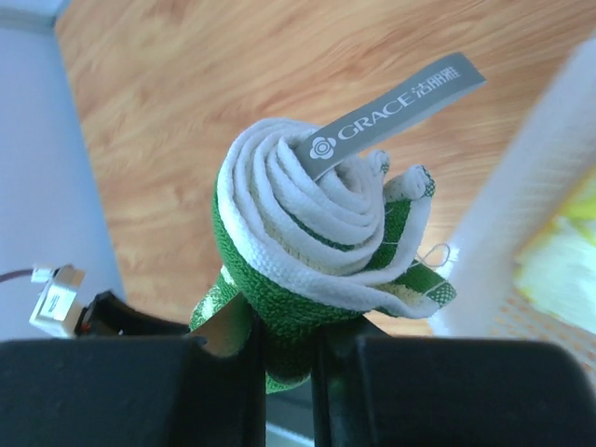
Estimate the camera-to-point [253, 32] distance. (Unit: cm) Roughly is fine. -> 44 centimetres.
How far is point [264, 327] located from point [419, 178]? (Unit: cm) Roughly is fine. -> 6 centimetres.
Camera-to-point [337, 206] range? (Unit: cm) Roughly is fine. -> 9 centimetres.
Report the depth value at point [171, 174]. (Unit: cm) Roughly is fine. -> 62 centimetres.
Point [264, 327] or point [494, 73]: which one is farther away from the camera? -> Point [494, 73].
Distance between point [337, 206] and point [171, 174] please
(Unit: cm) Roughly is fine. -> 58 centimetres.
